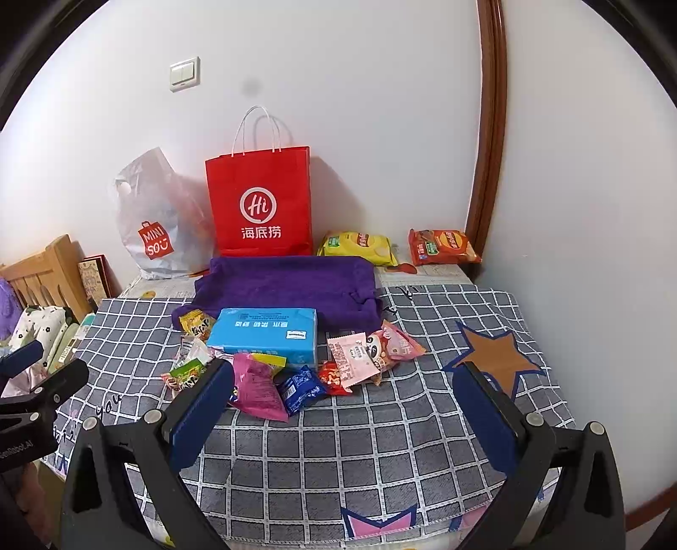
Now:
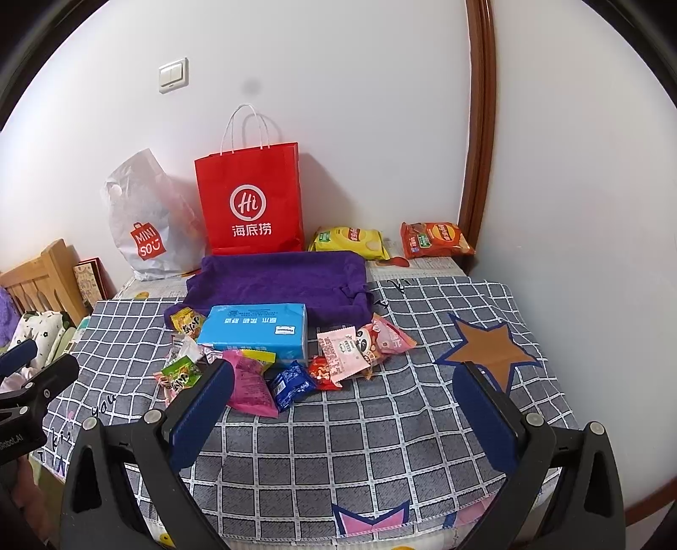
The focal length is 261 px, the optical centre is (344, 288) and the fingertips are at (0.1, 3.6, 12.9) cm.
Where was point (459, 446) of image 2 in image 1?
[465, 451]
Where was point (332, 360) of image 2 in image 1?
[342, 366]
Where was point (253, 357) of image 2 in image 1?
[264, 361]
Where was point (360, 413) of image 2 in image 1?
[370, 418]
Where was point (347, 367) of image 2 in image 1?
[357, 373]
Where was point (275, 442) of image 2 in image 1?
[285, 446]
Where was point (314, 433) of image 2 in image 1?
[324, 437]
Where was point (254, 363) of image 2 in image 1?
[265, 367]
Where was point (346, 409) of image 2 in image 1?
[356, 414]
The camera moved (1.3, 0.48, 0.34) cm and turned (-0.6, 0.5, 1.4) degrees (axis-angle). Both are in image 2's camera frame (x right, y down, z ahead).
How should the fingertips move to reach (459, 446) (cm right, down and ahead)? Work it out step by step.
In image 1: (465, 451)
Lens distortion: too large to triangulate
Depth by eye ≈ 23.9 cm
Right of the camera ≈ 13.3 cm
Down from the camera ≈ 18.3 cm
Offset = (right, down, depth) − fingertips = (13.3, 18.3, 23.9) − (0.1, 3.6, 12.9) = (13.2, 14.7, 11.0) cm
Between the fingers? no
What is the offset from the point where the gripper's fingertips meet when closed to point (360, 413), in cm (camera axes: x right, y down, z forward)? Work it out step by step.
In image 1: (370, 418)
Lens distortion: small
With the camera's turn undone = (370, 418) rotated by (0.6, -0.5, -1.4) degrees = (371, 414)
Parallax in x = 371 − 360 = 11 px
Pixels from centre = 371 − 344 = 27 px
Depth = (focal length × move right − pixels from centre × move ahead) ÷ parallax = (261 × 1.3 − 27 × 0.34) ÷ 11 = (339.3 − 9.18) ÷ 11 = 330.12 ÷ 11 = 30.0 cm
Right of the camera ≈ 2.1 cm
Down from the camera ≈ 15.7 cm
Offset = (right, down, depth) − fingertips = (2.1, 15.7, 30.0) − (0.1, 3.6, 12.9) = (2.0, 12.1, 17.1) cm
Between the fingers? no
